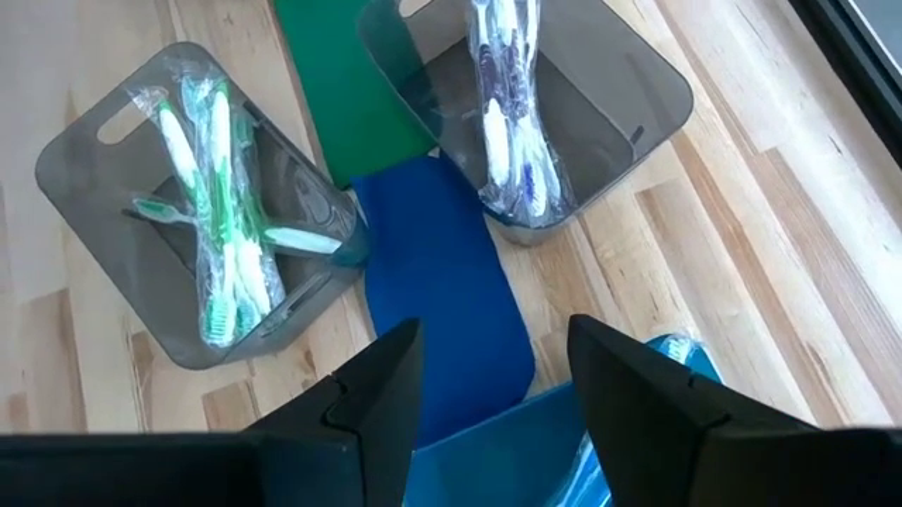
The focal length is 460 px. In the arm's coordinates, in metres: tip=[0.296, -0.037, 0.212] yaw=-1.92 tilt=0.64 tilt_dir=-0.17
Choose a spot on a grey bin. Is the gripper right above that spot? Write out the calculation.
Grey bin: pixel (85, 185)
Spot straight below the gripper: (515, 362)
Error right in the picture ≈ -0.296 m
Error up in the picture ≈ 0.118 m
Picture right, in the arm's axes = (cos(yaw), sin(yaw)) = (cos(-1.92), sin(-1.92)) = (-0.342, -0.940)
Picture up, in the arm's axes = (-sin(yaw), cos(yaw)) = (0.940, -0.342)
Move = error right · picture right + error up · picture up = -0.296 · (-0.342, -0.940) + 0.118 · (0.940, -0.342) = (0.212, 0.238) m
Target = tip + move = (0.296, -0.037) + (0.212, 0.238) = (0.508, 0.201) m
Distance to move = √(0.212² + 0.238²) = 0.319 m
Lined up (within 0.02 m)? 0.319 ≥ 0.02, so no
